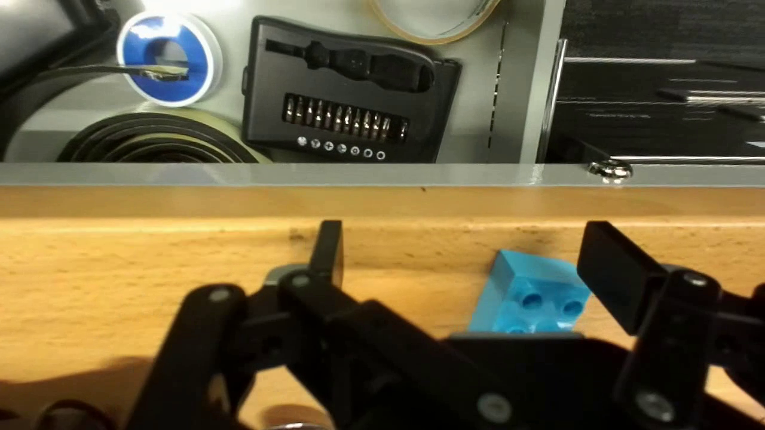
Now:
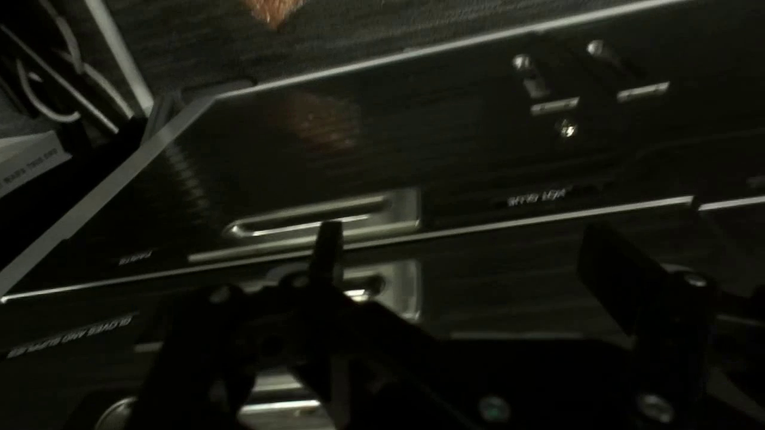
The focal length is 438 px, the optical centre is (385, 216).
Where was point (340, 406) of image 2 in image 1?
on the gripper
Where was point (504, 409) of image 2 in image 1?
on the gripper
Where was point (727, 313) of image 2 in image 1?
on the gripper
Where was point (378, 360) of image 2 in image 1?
on the gripper
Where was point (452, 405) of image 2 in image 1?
on the gripper
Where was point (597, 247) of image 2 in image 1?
on the gripper
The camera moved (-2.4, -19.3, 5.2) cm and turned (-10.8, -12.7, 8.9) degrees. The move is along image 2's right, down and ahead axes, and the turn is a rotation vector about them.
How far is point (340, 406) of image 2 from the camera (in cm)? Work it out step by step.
In image 1: it moves with the camera, so can't triangulate
Depth: about 9.9 cm
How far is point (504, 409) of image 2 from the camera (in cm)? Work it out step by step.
In image 1: it moves with the camera, so can't triangulate
Depth: about 6.6 cm
